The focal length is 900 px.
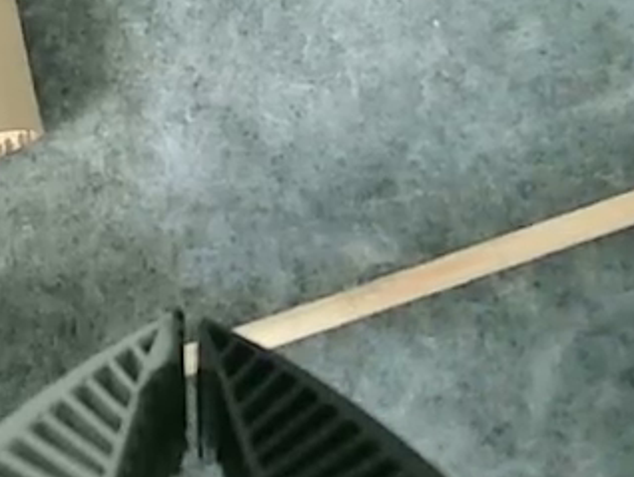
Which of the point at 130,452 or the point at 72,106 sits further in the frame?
the point at 72,106

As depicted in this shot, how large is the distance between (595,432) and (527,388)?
1.2 centimetres

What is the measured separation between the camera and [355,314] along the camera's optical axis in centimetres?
15.0

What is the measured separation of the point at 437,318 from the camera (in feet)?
0.492

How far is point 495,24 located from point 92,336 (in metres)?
0.086

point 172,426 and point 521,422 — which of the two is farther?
point 521,422

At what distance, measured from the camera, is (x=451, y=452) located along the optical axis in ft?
0.492

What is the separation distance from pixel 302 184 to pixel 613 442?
6.5cm

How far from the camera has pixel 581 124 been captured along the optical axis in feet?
0.486

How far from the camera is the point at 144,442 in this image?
10.4 centimetres

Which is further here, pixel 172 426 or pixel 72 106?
pixel 72 106

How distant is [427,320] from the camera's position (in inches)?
5.91

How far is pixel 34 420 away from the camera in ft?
0.331

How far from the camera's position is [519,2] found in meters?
0.149

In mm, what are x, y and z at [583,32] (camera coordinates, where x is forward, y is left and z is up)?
(148, -43, 34)

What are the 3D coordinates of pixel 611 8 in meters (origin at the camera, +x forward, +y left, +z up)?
(0.148, -0.048, 0.037)

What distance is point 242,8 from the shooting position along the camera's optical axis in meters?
0.153

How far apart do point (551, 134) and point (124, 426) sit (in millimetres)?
85

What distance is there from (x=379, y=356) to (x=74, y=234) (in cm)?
5.6

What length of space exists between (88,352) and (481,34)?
8.6 cm

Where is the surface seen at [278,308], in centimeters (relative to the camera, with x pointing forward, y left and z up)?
(15.2, 0.7, -1.2)
